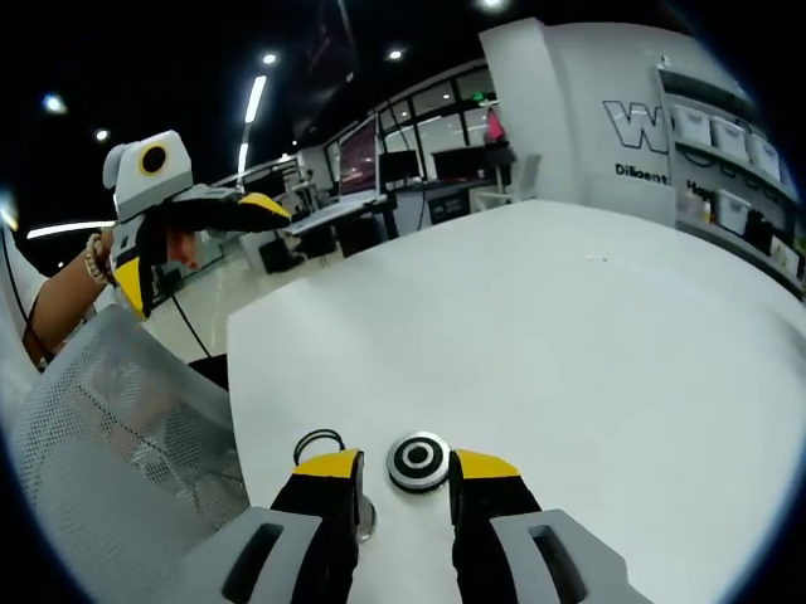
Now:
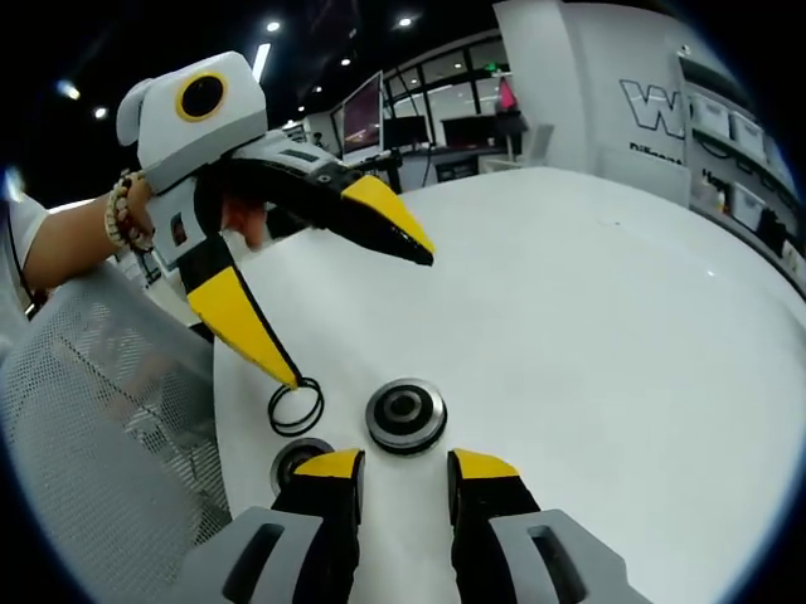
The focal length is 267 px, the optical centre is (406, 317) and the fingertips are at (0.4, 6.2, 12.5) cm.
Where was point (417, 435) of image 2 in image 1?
[430, 478]
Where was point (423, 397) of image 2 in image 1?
[435, 447]
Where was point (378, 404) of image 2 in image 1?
[397, 453]
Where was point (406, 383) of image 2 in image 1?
[420, 435]
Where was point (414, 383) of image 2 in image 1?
[427, 435]
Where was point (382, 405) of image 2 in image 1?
[400, 454]
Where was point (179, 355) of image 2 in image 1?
[183, 394]
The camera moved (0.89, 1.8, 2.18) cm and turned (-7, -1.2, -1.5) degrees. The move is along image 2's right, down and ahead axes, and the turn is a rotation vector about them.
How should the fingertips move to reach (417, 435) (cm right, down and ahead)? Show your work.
Match in image 1: (430, 478)
Lens distortion: too large to triangulate
Depth by eye ≈ 11.7 cm
Right of the camera ≈ 0.5 cm
Down from the camera ≈ 5.5 cm
Offset = (right, down, depth) - fingertips = (0.5, 5.5, 11.7) - (0.4, 6.2, 12.5) = (0.1, -0.7, -0.8) cm
Would the fingertips close on that exact spot? yes
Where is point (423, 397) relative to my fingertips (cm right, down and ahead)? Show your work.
Match in image 1: (435, 447)
Lens distortion: too large to triangulate
Depth by eye ≈ 13.2 cm
Right of the camera = (x - centre x) * depth / focal length = (423 - 406) * 13.2 / 267 = 0.8 cm
Down from the camera = (y - centre y) * depth / focal length = (397 - 317) * 13.2 / 267 = 4.0 cm
Offset = (right, down, depth) - fingertips = (0.8, 4.0, 13.2) - (0.4, 6.2, 12.5) = (0.4, -2.2, 0.7) cm
Would the fingertips close on that exact spot? no
